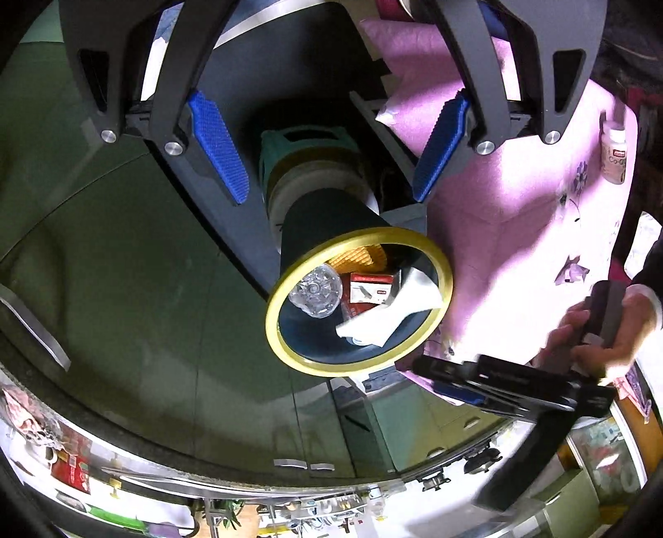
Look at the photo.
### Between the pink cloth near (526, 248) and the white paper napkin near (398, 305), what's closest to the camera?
pink cloth

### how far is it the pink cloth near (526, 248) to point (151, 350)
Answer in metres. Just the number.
0.564

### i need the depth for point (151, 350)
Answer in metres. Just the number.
0.338

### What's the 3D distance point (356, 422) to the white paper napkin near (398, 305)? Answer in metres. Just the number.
1.212

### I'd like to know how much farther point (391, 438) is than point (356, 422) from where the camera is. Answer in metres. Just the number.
0.335

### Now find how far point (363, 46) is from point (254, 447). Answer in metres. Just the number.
1.160

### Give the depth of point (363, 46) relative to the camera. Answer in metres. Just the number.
0.604

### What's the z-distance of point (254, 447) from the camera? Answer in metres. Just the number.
0.428

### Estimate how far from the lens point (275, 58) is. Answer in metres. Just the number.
0.582

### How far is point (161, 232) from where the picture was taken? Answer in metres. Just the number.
0.515

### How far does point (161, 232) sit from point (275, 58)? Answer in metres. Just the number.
0.609

